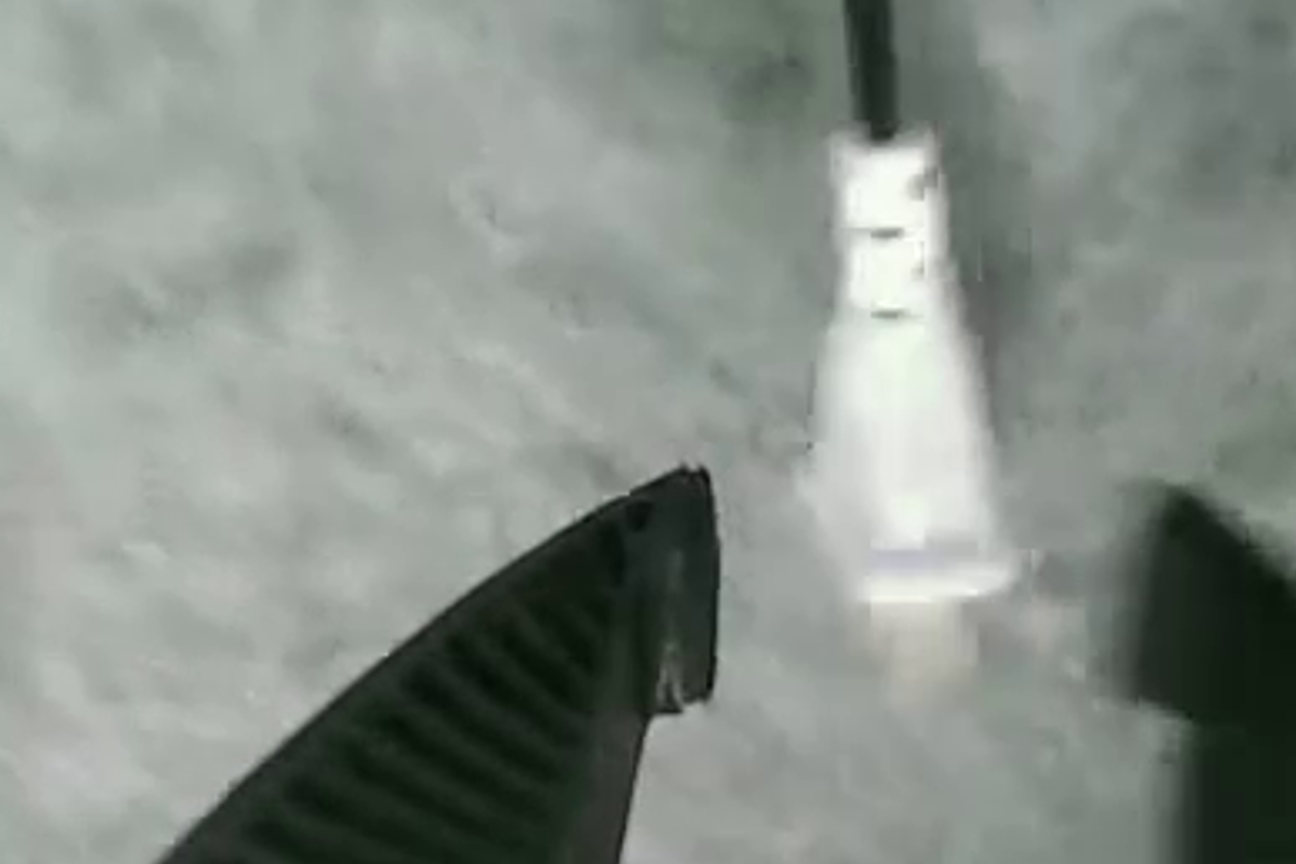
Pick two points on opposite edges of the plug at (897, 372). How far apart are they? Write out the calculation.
Physical size ~ 1.7 cm
Edge pixels: (817, 387), (975, 358)
Size in the image = sqrt((975 - 817)**2 + (387 - 358)**2) = 161 px
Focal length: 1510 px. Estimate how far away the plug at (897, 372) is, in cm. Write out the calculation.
Distance = focal length * physical size / size in the image = 1510 * 1.7 / 161 = 15.9 cm
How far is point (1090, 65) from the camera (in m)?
0.140
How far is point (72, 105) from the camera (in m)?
0.139
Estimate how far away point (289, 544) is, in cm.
16.6
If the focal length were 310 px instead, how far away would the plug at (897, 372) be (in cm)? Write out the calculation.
Distance = focal length * physical size / size in the image = 310 * 1.7 / 161 = 3.3 cm
